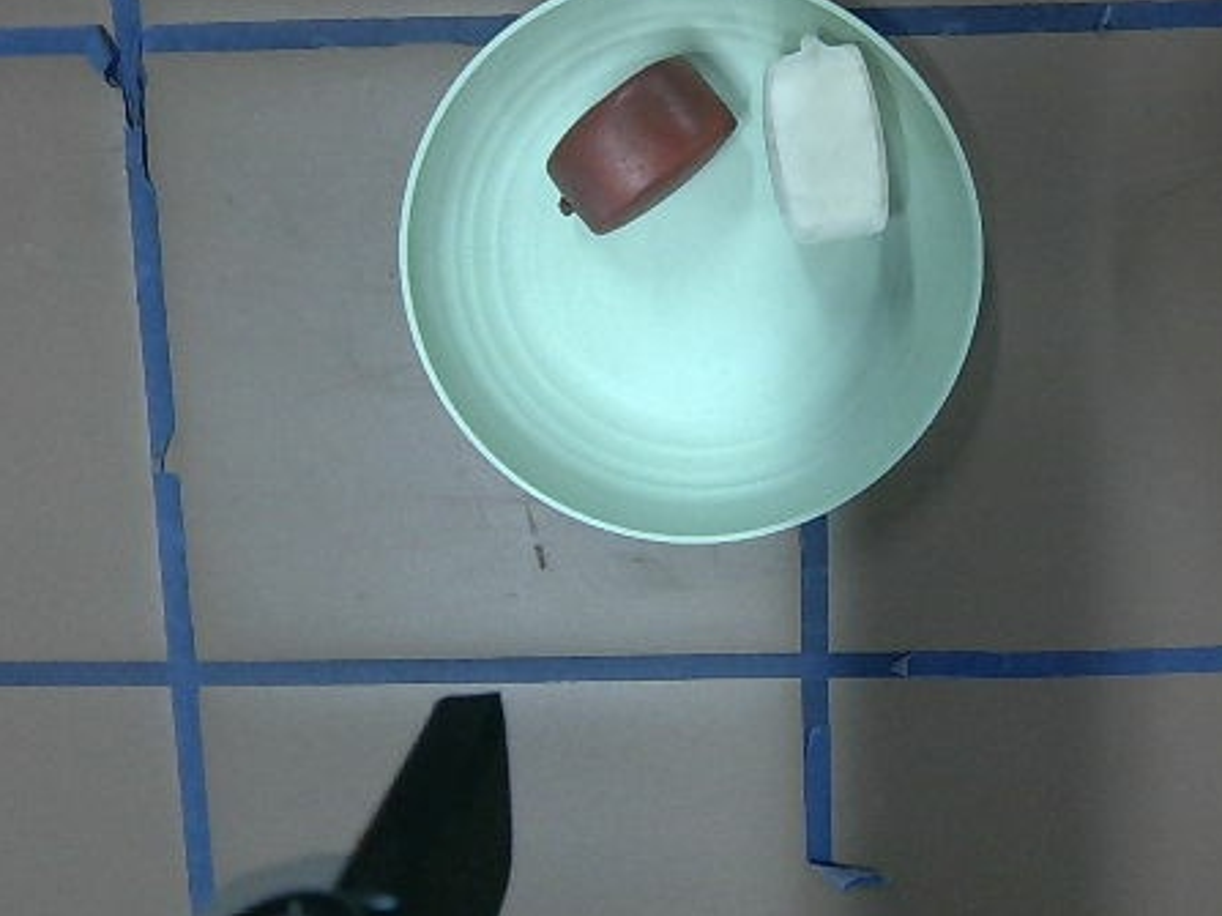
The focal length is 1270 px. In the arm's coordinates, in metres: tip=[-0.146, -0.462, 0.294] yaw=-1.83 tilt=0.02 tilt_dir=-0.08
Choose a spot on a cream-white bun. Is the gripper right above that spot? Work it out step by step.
Cream-white bun: pixel (826, 138)
Where the gripper would land: (830, 353)
Offset right in the image ≈ -0.002 m
Offset up in the image ≈ 0.077 m
Image right, in the arm's axes = (cos(yaw), sin(yaw)) = (cos(-1.83), sin(-1.83)) = (-0.256, -0.967)
Image up, in the arm's axes = (-sin(yaw), cos(yaw)) = (0.967, -0.256)
Move = offset right · image right + offset up · image up = -0.002 · (-0.256, -0.967) + 0.077 · (0.967, -0.256) = (0.075, -0.018) m
Target = tip + move = (-0.146, -0.462) + (0.075, -0.018) = (-0.071, -0.480) m
Distance to move = √(0.075² + (-0.018)²) = 0.077 m
Lined up (within 0.02 m)? 0.077 ≥ 0.02, so no
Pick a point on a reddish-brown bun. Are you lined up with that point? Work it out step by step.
Reddish-brown bun: pixel (643, 146)
Where the gripper would land: (830, 353)
Offset right in the image ≈ -0.060 m
Offset up in the image ≈ 0.075 m
Image right, in the arm's axes = (cos(yaw), sin(yaw)) = (cos(-1.83), sin(-1.83)) = (-0.256, -0.967)
Image up, in the arm's axes = (-sin(yaw), cos(yaw)) = (0.967, -0.256)
Move = offset right · image right + offset up · image up = -0.060 · (-0.256, -0.967) + 0.075 · (0.967, -0.256) = (0.088, 0.039) m
Target = tip + move = (-0.146, -0.462) + (0.088, 0.039) = (-0.058, -0.423) m
Distance to move = √(0.088² + 0.039²) = 0.096 m
Lined up (within 0.02 m)? 0.096 ≥ 0.02, so no
